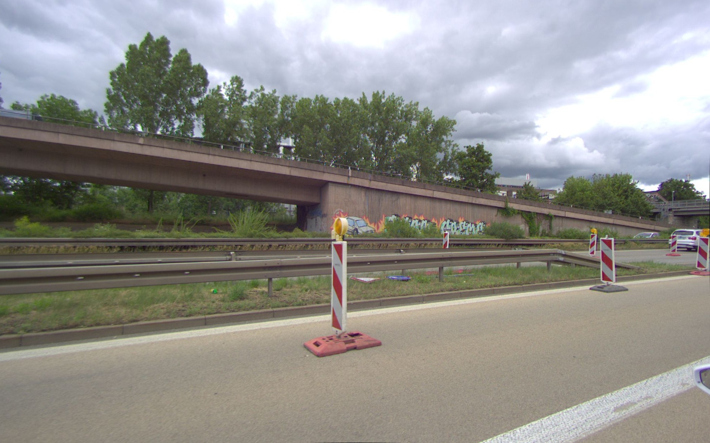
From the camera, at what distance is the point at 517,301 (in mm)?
7027

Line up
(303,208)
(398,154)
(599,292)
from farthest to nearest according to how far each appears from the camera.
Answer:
(398,154) > (303,208) > (599,292)

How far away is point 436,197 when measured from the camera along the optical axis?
36475 mm

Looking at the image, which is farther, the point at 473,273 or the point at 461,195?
the point at 461,195

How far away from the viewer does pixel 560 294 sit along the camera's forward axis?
800 centimetres

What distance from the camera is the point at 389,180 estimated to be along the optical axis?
3361 centimetres

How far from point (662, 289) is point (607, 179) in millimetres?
79675

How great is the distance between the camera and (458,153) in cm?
5275

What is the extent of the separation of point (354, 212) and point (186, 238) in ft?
60.9

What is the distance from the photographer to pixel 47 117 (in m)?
26.9

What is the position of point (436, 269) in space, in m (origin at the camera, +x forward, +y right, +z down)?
(8.33, 1.80, 1.00)

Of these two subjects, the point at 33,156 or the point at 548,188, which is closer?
the point at 33,156

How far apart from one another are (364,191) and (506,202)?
57.7 ft

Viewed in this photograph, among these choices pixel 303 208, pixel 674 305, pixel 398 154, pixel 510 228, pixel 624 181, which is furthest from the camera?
pixel 624 181

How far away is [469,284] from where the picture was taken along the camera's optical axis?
809cm

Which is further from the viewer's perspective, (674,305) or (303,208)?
(303,208)

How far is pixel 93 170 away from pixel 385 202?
22931mm

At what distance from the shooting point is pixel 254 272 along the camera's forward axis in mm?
6140

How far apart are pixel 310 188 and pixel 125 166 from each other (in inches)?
557

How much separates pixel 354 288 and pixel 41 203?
150 ft

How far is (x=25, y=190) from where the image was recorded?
37676 mm

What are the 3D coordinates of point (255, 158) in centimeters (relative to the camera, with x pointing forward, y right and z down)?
(2827, -793, -492)

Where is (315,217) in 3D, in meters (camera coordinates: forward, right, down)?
(33.58, -3.83, -0.55)
